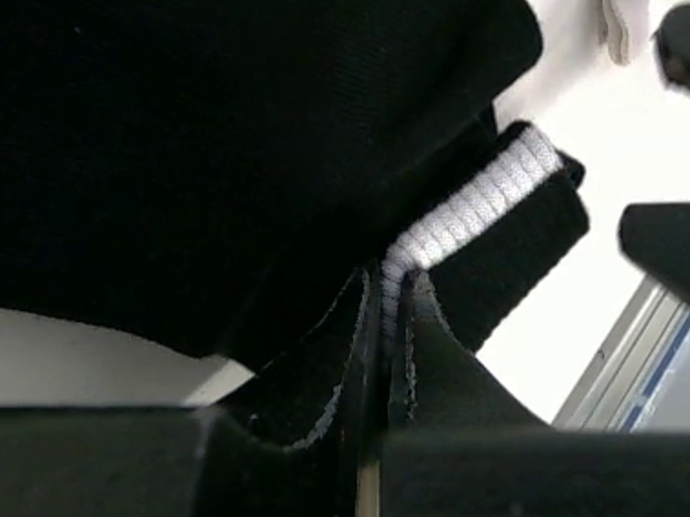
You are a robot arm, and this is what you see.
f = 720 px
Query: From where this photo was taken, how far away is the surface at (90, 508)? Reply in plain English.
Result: The depth is 3.4 cm.
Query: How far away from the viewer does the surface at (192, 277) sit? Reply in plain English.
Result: That's 12.6 cm.
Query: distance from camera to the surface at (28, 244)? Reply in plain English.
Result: Close to 10.5 cm.
